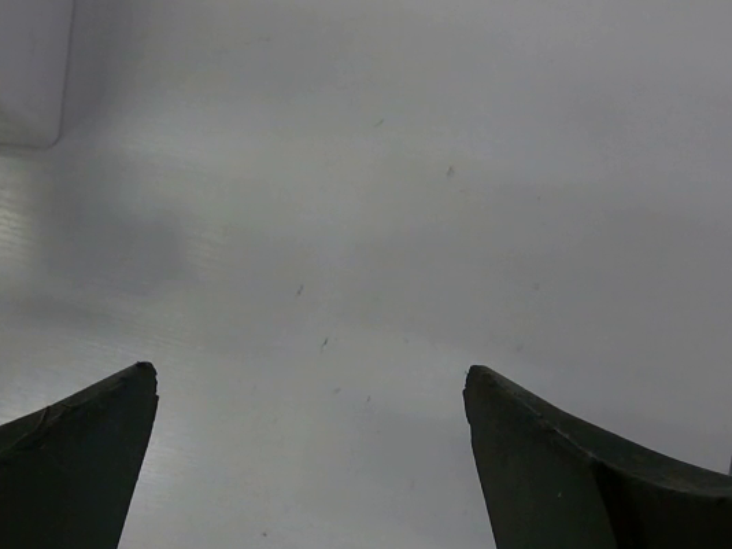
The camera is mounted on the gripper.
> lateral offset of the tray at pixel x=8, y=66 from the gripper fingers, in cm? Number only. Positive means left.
+15.6
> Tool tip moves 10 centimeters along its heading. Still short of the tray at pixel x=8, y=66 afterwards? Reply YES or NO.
YES.
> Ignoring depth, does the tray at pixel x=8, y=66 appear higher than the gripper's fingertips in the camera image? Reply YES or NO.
YES.
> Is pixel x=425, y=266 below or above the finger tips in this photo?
Above.
